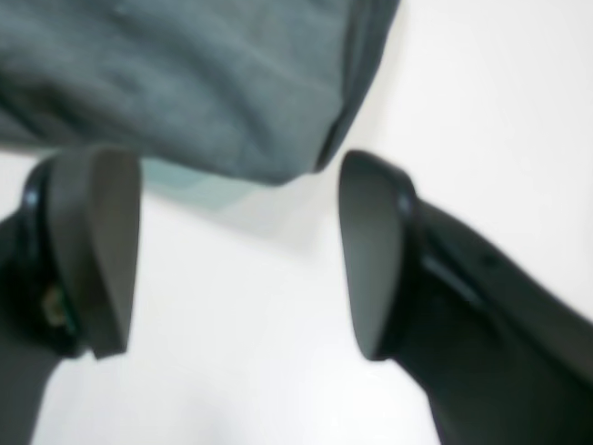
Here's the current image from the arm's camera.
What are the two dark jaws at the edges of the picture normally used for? They are normally used for gripping and picking things up.
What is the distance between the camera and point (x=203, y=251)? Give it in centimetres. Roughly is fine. around 19 centimetres
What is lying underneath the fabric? A plain white surface is under the fabric.
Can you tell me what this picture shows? It shows a close-up of a piece of dark bluish-grey fabric on a plain white surface, with two dark gripper fingers reaching in from the sides.
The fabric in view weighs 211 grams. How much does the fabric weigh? 211 grams
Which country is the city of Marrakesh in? Marrakesh is in Morocco.
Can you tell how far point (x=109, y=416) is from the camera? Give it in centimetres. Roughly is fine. around 18 centimetres
